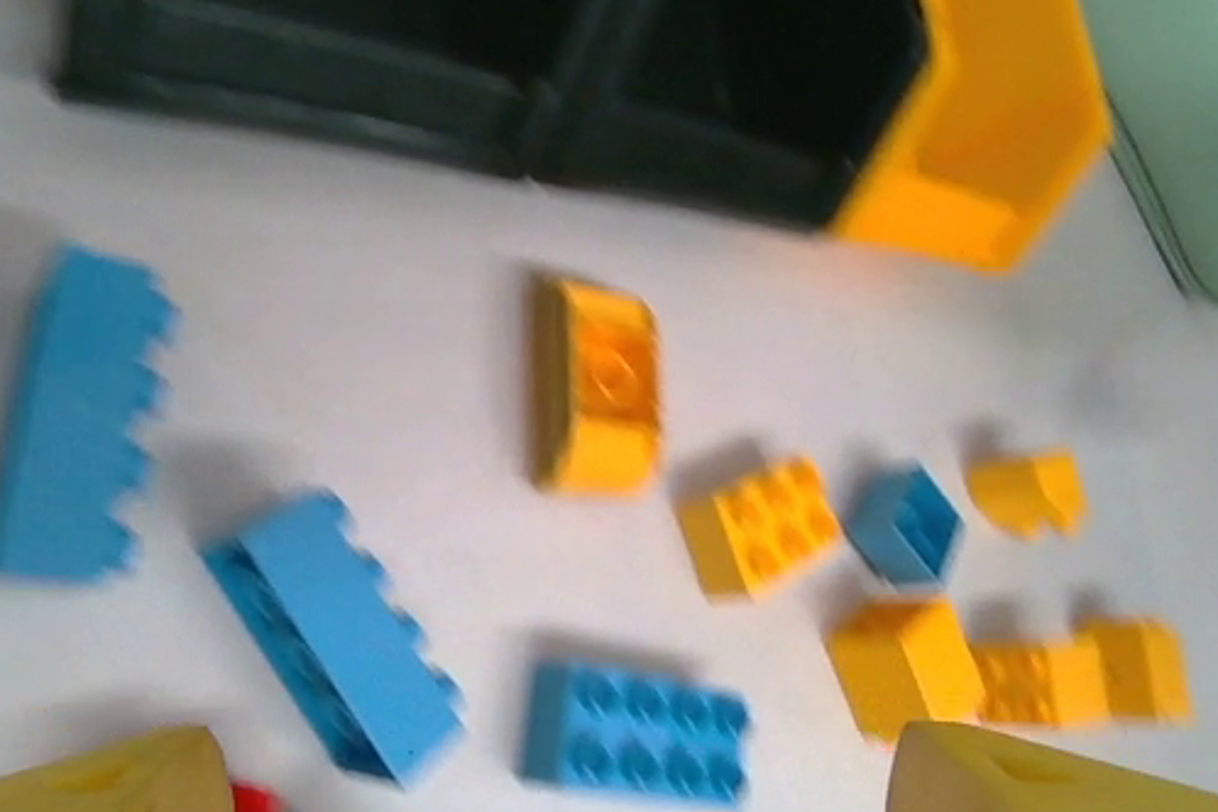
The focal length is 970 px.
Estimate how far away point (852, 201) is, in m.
0.323
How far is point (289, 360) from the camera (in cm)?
23.9
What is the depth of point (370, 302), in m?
0.255
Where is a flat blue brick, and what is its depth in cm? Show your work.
Pixel: (637, 730)
Endpoints: (630, 797), (645, 670)
Size in pixels = sqrt((645 - 630)**2 + (797 - 670)**2) = 128 px
Actual size ~ 3.2 cm
Distance from the camera = focal length * actual size / size in pixels = 970 * 3.2 / 128 = 24.2 cm
